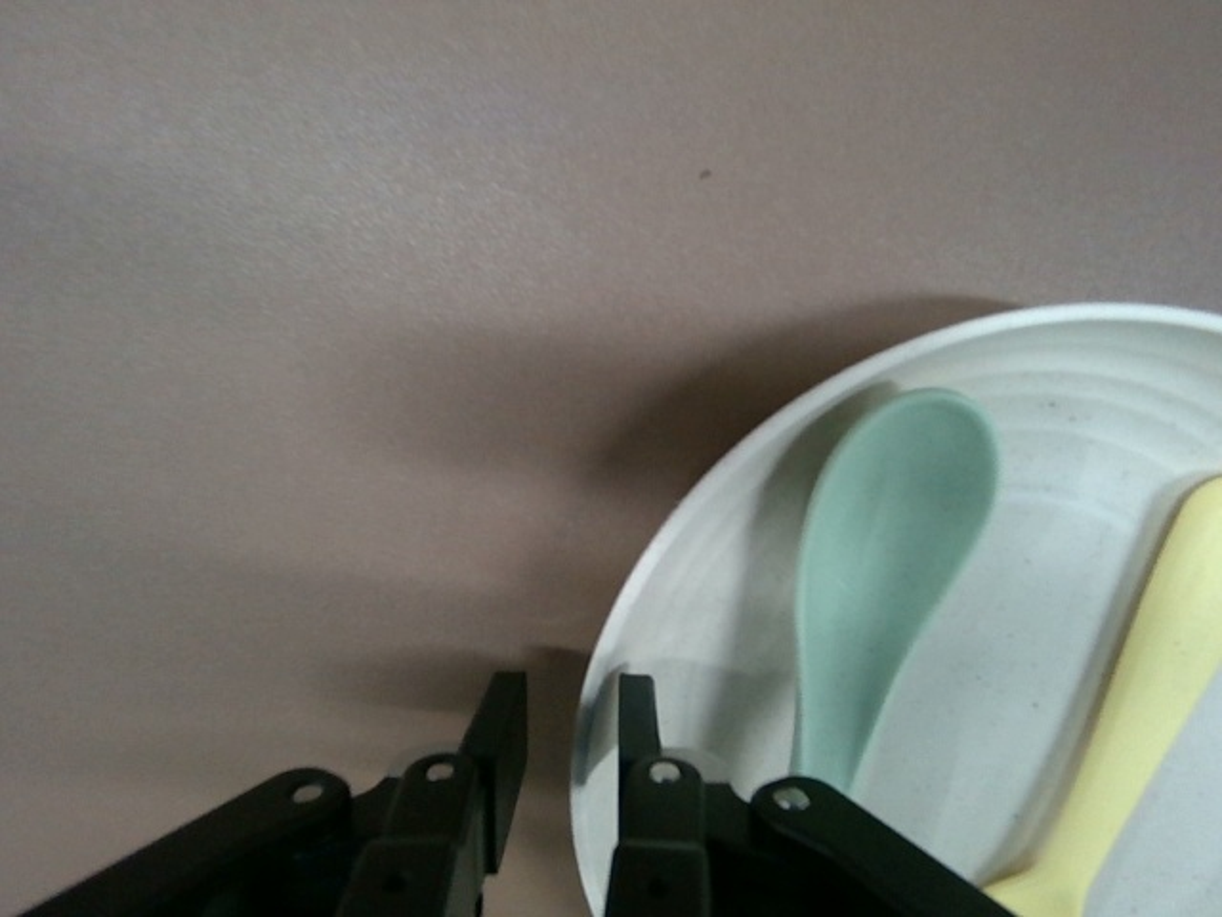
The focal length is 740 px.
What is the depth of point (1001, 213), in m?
0.157
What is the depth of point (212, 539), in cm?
16.2
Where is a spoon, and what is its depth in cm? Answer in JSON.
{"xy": [902, 501], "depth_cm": 15.2}
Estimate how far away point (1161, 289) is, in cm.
16.2
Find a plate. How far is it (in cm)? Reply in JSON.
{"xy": [1100, 392], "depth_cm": 15.4}
